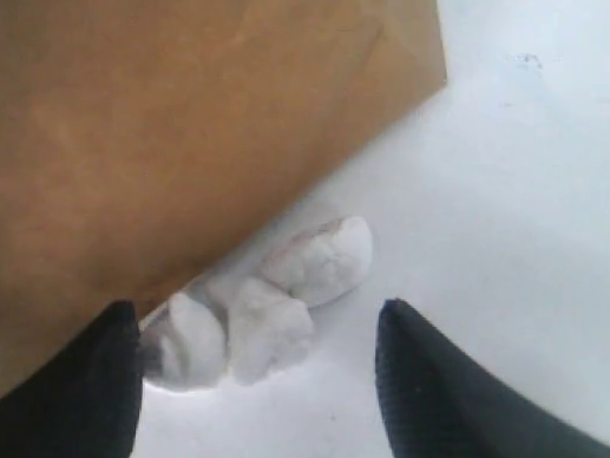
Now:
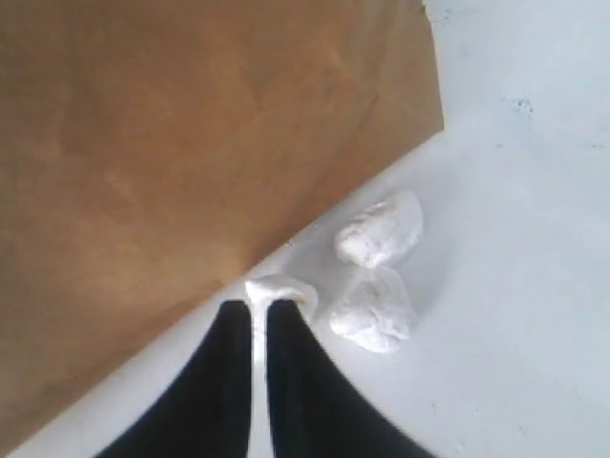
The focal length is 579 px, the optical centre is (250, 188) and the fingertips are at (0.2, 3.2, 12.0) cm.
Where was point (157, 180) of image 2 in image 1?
[104, 122]
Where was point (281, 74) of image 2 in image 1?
out of view
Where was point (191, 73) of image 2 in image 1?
out of view
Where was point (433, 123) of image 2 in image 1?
[437, 75]
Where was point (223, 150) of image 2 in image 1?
[194, 83]
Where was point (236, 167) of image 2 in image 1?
[211, 109]
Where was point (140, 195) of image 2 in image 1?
[82, 144]
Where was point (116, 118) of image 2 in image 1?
[40, 21]
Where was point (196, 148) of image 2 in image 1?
[156, 77]
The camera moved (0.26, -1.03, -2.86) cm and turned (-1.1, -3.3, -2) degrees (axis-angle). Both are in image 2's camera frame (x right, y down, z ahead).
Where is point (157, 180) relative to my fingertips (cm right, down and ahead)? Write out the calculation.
In image 1: (104, 122)
Lens distortion: small
With the camera's turn undone = (104, 122) rotated by (1.1, 3.3, 2) degrees = (141, 107)
Disparity in y = 107 - 180 = -73 px
Pixels from centre = 107 - 188 = -81 px
Depth = (focal length × move down - pixels from centre × move ahead) / disparity = (579 × (-1.03) - (-81) × (-2.86)) / (-73) = (-596.37 - 231.66) / (-73) = -828.03 / (-73) = 11.3 cm
Right of the camera = (x - centre x) × depth / focal length = (157 - 250) × 11.3 / 579 = -1.8 cm
Down from the camera = (y - centre y) × depth / focal length = (180 - 188) × 11.3 / 579 = -0.2 cm
Offset = (right, down, depth) - fingertips = (-1.8, -0.2, 11.3) - (0.2, 3.2, 12.0) = (-2.0, -3.4, -0.7) cm
Between the fingers? no
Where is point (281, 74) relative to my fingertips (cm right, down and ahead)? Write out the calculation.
In image 1: out of view, so can't triangulate
Depth by eye ≈ 11.3 cm
Right of the camera = (x - centre x) × depth / focal length = (281 - 250) × 11.3 / 579 = 0.6 cm
Down from the camera = (y - centre y) × depth / focal length = (74 - 188) × 11.3 / 579 = -2.2 cm
Offset = (right, down, depth) - fingertips = (0.6, -2.2, 11.3) - (0.2, 3.2, 12.0) = (0.4, -5.4, -0.7) cm
Between the fingers? no
